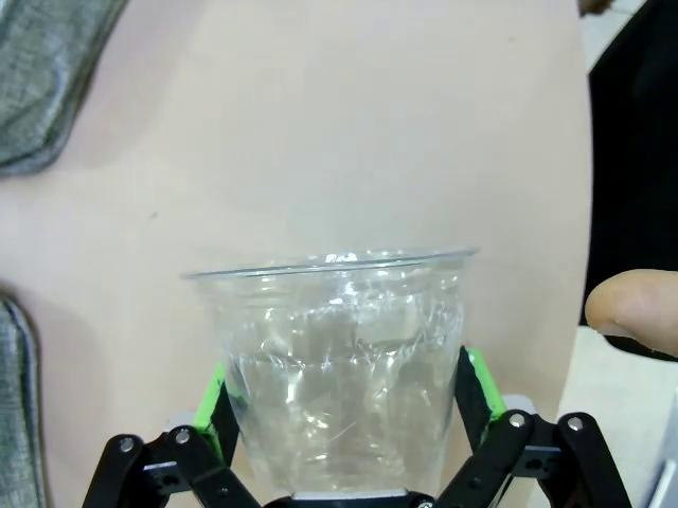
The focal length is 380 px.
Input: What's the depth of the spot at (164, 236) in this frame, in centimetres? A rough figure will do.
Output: Its depth is about 17 centimetres.
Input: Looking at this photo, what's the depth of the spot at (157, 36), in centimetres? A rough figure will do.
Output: Its depth is about 18 centimetres.
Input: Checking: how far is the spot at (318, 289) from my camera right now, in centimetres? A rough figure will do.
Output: Close to 14 centimetres.
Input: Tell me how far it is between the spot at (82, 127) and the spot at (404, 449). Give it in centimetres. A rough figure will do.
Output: Straight line: 23 centimetres.
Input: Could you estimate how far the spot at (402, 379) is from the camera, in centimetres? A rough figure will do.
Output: It's 14 centimetres away.
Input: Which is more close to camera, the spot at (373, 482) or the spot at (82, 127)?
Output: The spot at (373, 482) is closer to the camera.
